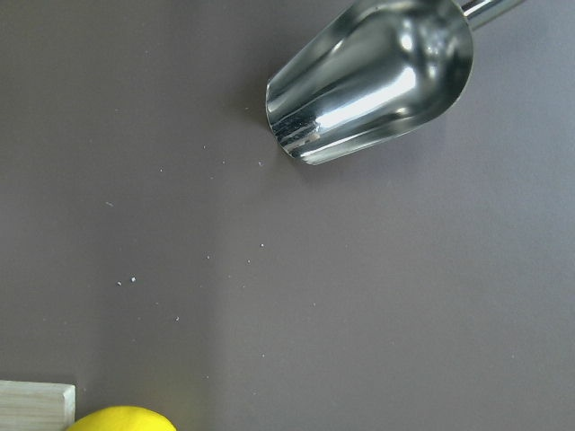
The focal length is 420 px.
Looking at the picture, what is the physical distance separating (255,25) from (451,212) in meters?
0.210

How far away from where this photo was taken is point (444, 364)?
33.3 centimetres

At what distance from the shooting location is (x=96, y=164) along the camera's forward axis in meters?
0.317

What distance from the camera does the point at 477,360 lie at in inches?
13.13

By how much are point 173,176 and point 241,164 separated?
2.07 inches

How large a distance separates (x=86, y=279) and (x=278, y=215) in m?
0.156

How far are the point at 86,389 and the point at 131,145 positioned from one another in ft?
0.634

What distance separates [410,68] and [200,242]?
201 millimetres

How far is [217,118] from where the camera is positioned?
1.046 feet

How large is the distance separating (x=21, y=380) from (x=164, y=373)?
11.2 cm

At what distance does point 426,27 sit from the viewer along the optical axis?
287mm

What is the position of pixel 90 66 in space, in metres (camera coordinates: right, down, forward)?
(-0.150, -0.112, 0.314)

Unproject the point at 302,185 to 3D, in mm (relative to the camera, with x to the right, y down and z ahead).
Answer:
(11, -22, 324)

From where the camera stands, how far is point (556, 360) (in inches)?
13.22

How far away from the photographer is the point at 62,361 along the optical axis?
12.71 inches

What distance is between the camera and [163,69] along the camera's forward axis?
31.6 centimetres

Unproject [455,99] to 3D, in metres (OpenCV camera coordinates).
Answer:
(0.113, -0.078, 0.282)

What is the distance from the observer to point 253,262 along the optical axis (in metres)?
0.324
